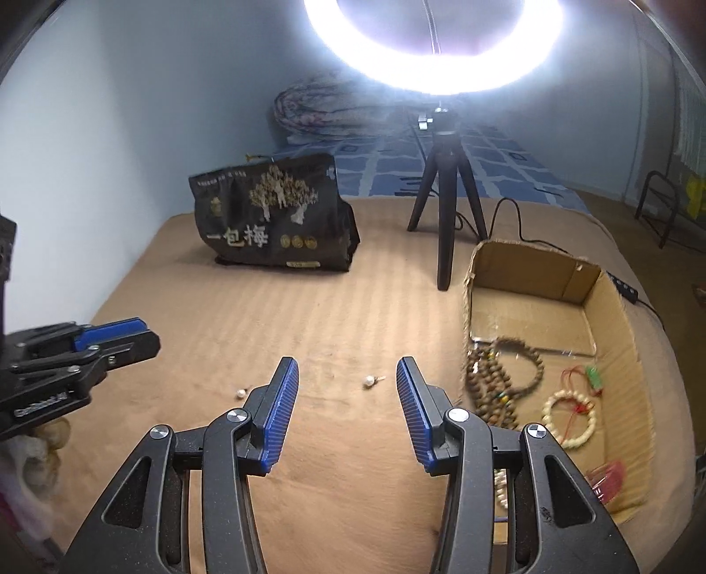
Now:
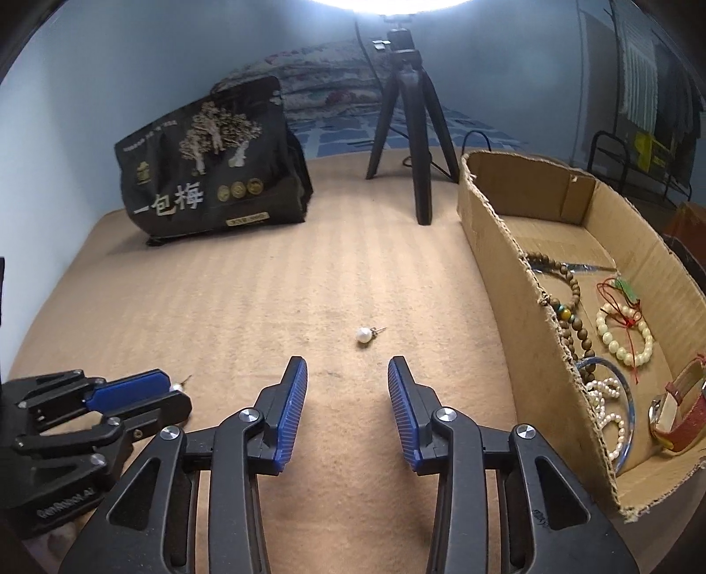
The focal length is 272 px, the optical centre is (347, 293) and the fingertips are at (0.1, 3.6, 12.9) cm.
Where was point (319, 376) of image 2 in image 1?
[335, 401]
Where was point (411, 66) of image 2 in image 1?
[450, 149]
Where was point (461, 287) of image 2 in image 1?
[447, 357]
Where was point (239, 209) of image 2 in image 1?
[297, 256]
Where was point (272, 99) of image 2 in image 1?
[328, 173]
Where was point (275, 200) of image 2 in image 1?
[325, 254]
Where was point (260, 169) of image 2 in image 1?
[315, 229]
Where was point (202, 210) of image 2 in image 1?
[266, 250]
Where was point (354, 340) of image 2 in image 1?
[362, 382]
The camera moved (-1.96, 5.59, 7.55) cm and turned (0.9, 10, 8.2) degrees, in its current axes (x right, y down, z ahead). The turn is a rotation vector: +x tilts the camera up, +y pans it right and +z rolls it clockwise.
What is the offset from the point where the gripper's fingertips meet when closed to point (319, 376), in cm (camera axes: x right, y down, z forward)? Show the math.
Same point in image 1: (335, 401)
Lens distortion: too large to triangulate
Depth ≈ 14.0 cm
Right of the camera = (x - centre x) * depth / focal length = (319 - 347) * 14.0 / 272 = -1.4 cm
Down from the camera = (y - centre y) * depth / focal length = (376 - 293) * 14.0 / 272 = 4.3 cm
Offset = (right, down, depth) - fingertips = (-1.4, 4.3, 14.0) - (0.1, 3.6, 12.9) = (-1.5, 0.7, 1.1) cm
Between the fingers? maybe
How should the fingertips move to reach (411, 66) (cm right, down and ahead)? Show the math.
Same point in image 1: (450, 149)
Lens distortion: too large to triangulate
Depth ≈ 18.8 cm
Right of the camera ≈ 6.2 cm
Down from the camera ≈ -21.8 cm
Offset = (right, down, depth) - fingertips = (6.2, -21.8, 18.8) - (0.1, 3.6, 12.9) = (6.1, -25.4, 5.9) cm
Between the fingers? no
